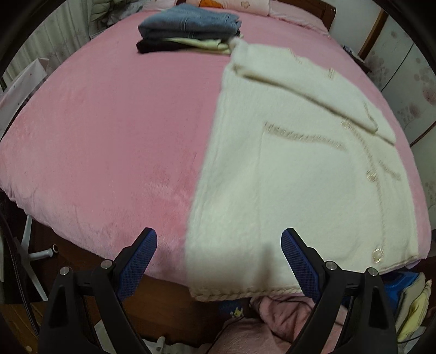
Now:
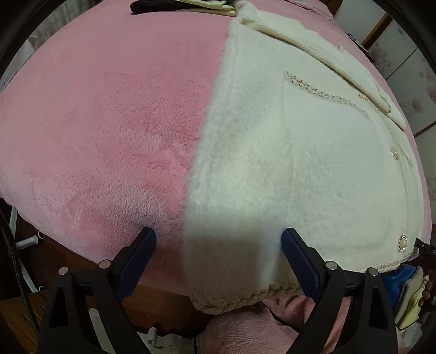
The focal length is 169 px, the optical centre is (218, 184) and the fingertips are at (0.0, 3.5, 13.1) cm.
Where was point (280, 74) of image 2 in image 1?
[260, 124]
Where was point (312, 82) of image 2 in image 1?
[290, 125]
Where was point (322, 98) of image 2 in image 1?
[295, 141]
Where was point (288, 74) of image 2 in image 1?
[267, 123]
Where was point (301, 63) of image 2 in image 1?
[283, 106]
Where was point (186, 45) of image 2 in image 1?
[186, 104]
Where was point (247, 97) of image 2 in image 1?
[230, 153]
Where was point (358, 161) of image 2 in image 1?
[325, 193]
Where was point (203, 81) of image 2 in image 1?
[198, 143]
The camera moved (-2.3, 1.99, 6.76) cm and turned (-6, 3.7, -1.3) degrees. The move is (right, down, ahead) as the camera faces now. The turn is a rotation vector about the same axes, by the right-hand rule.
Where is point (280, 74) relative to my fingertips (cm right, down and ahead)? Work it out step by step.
Match in image 1: (260, 124)
Lens distortion: too large to triangulate
Depth by eye ≈ 15.4 cm
Right of the camera ≈ 7.2 cm
Down from the camera ≈ -12.7 cm
From the fingertips = (right, down, depth) - fingertips = (7.2, -12.7, 15.4) - (0.0, 3.5, 13.1) = (7.2, -16.2, 2.3) cm
Would the fingertips close on that exact spot? no
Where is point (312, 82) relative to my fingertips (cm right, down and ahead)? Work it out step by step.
Match in image 1: (290, 125)
Lens distortion: too large to triangulate
Depth by eye ≈ 16.6 cm
Right of the camera ≈ 12.5 cm
Down from the camera ≈ -13.4 cm
From the fingertips = (right, down, depth) - fingertips = (12.5, -13.4, 16.6) - (0.0, 3.5, 13.1) = (12.5, -16.9, 3.5) cm
Would the fingertips close on that exact spot? no
